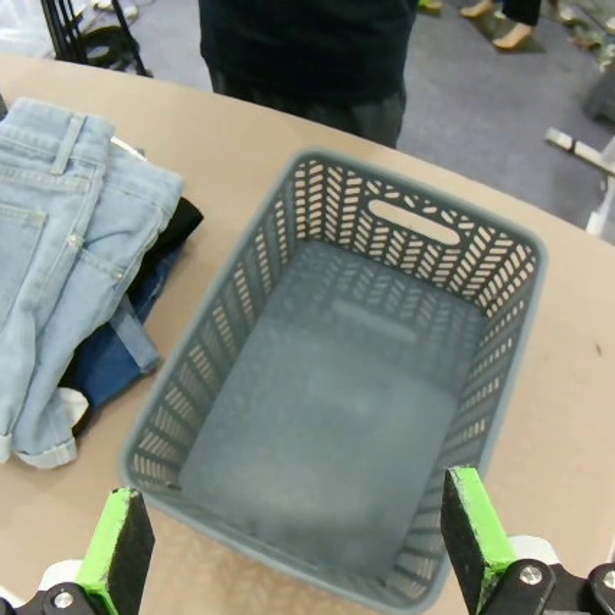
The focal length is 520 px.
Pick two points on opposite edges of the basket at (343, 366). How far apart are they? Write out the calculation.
True size ≈ 21.8 cm
Edge pixels: (198, 313), (494, 437)
Size in pixels = √((494 - 198)² + (437 - 313)²) = 321 px
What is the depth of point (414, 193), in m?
0.403
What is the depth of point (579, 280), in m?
0.520
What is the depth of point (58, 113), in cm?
37.9
